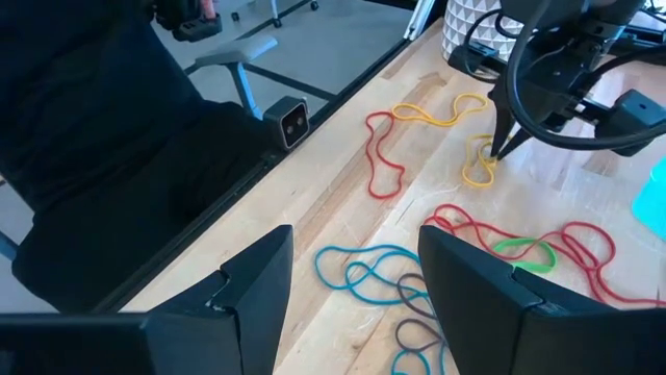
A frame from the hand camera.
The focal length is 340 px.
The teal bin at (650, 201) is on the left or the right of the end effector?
Right.
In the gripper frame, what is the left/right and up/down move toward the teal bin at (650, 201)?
Right by 11.2 inches, down by 2.6 inches.
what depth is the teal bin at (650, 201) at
12.2 inches.
